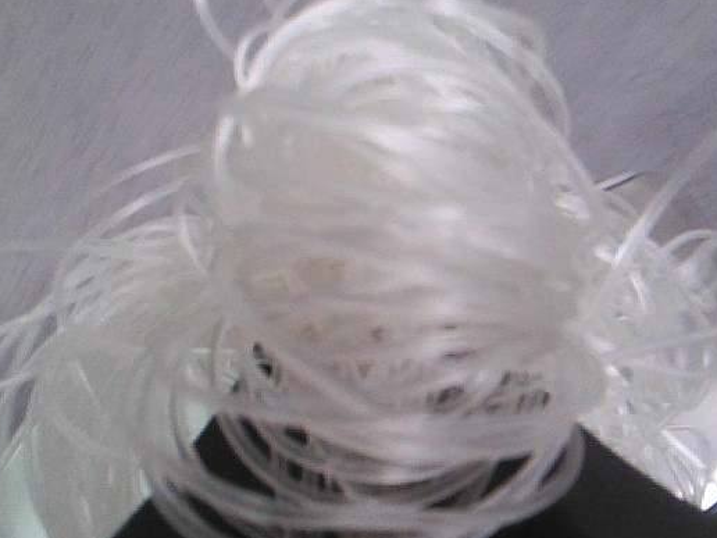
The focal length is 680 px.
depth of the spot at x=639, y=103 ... 43 centimeters
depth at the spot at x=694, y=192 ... 41 centimeters
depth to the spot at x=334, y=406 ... 10 centimeters
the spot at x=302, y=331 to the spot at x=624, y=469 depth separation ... 4 centimeters
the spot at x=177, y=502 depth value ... 8 centimeters
